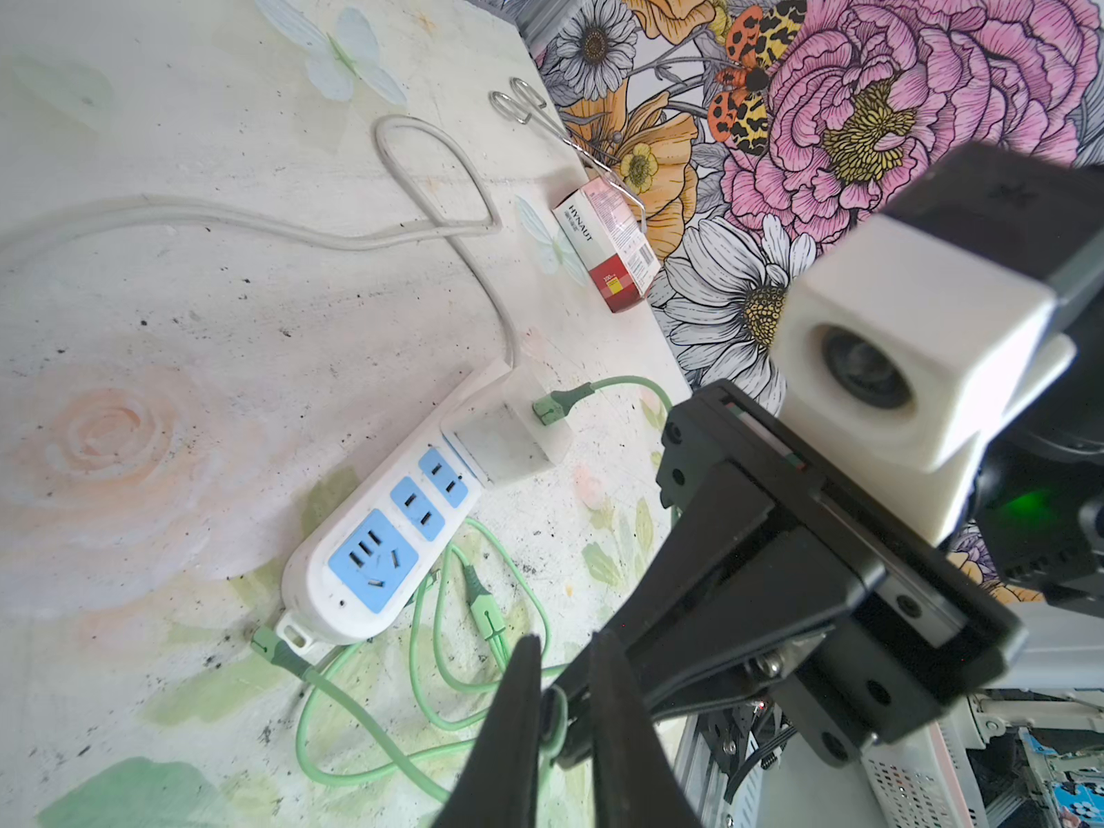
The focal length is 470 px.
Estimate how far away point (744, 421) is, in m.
0.15
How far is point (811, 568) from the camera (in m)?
0.12
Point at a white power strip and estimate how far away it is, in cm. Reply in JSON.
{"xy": [354, 573], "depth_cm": 21.5}
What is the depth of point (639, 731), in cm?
6.8
